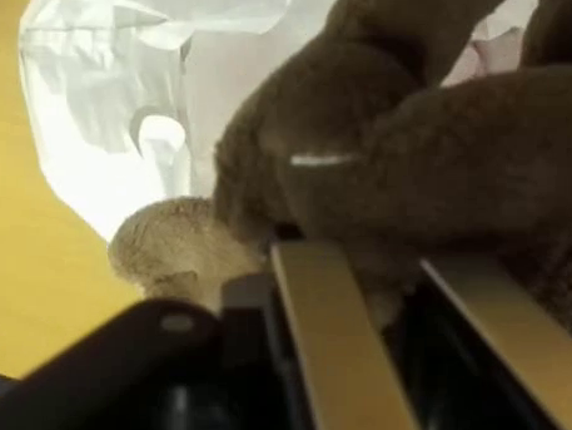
[request] I want the one farther from the camera, the toy moose at (568, 144) or the spot at pixel (33, 218). Reply in plain English.
[reply] The farther one is the spot at pixel (33, 218).
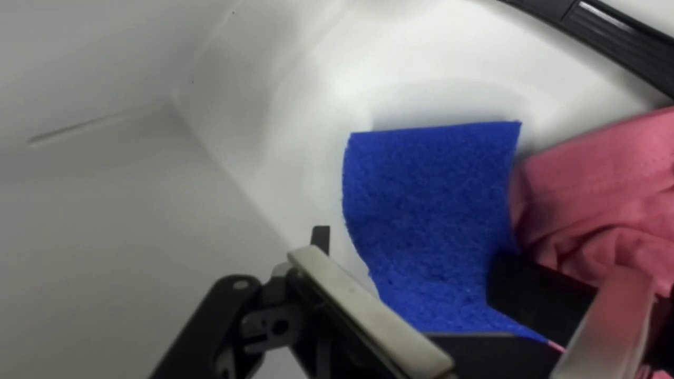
[request] I want the one farther from the camera, the pink shirt at (595, 195) or the basket wall at (121, 237). Reply in plain English.
[reply] The farther one is the basket wall.
